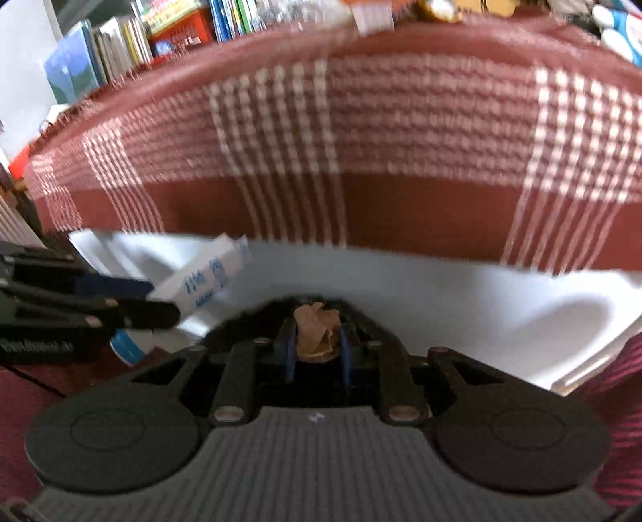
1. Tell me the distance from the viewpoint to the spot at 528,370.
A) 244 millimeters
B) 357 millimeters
B
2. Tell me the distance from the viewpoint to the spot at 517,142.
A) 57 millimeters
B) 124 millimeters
B
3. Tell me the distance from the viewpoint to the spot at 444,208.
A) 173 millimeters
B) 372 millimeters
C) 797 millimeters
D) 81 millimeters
A
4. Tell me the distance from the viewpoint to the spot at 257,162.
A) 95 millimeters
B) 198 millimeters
B
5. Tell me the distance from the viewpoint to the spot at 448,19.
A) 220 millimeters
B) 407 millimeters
A
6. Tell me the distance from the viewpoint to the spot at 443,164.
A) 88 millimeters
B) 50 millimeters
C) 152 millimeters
C
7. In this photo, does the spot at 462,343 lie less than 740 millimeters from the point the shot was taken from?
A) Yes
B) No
A
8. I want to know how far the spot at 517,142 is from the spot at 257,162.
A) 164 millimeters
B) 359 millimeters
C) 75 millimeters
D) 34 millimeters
A
